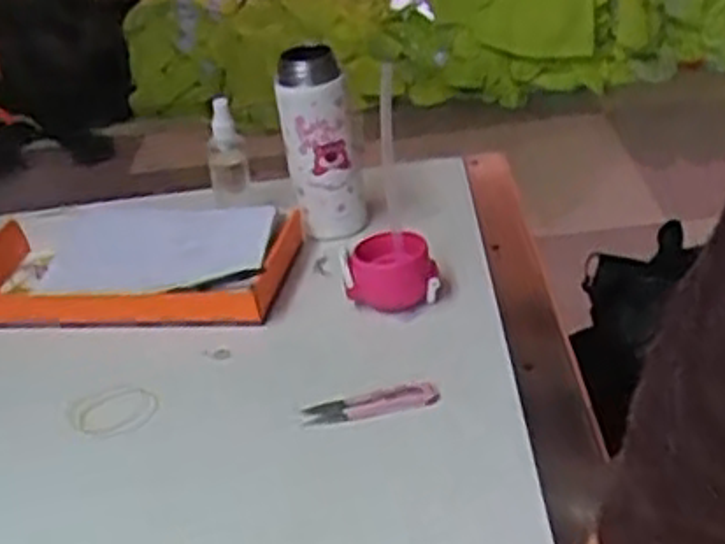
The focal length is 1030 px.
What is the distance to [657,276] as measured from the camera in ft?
4.645

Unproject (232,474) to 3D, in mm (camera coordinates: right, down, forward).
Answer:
(-92, 144, 737)

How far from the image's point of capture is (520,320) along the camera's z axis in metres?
1.027

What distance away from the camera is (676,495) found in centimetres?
29.3

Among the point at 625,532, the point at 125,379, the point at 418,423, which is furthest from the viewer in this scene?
the point at 125,379

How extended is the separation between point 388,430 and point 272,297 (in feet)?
0.707

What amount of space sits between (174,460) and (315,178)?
36.0cm

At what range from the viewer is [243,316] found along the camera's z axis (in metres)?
0.922

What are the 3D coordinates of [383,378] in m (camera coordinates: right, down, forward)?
(0.017, 0.083, 0.812)

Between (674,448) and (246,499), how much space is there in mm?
467

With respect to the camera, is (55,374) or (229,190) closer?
(55,374)

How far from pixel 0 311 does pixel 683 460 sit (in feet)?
2.562

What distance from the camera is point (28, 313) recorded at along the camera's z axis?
37.08 inches

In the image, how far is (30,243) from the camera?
1.074 meters

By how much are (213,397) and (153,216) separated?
29.5 cm

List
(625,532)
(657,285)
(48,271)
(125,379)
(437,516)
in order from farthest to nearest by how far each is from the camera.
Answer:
(657,285)
(48,271)
(125,379)
(437,516)
(625,532)

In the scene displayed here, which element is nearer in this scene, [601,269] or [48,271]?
[48,271]

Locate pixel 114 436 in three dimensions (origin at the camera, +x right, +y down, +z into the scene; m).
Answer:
(-0.188, 0.125, 0.794)

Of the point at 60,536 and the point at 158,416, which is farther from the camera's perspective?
the point at 158,416

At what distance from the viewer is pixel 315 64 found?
0.997 m

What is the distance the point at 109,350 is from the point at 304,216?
0.237 m

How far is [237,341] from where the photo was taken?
89.8 centimetres

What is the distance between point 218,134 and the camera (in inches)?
41.20
